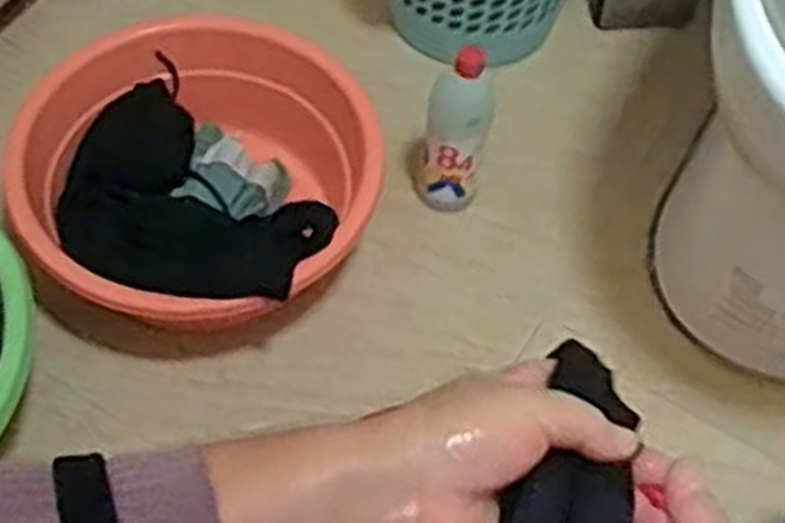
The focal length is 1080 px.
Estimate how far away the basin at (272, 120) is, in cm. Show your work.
Opposite edges: (1, 171), (383, 171)
Physical size ≈ 36.8 cm
Size in the image = 383 - 1 = 382 px
Distance = focal length × physical size / size in the image = 1080 × 36.8 / 382 = 104.0 cm
